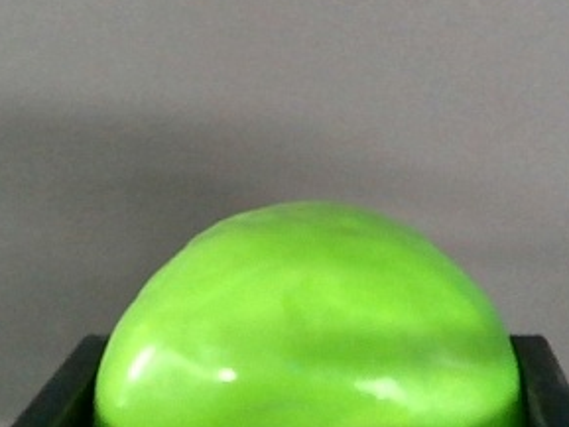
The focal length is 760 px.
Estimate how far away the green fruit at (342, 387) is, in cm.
13.0
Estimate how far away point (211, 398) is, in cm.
12.0
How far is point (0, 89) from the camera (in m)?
0.292
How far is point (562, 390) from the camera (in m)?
0.128
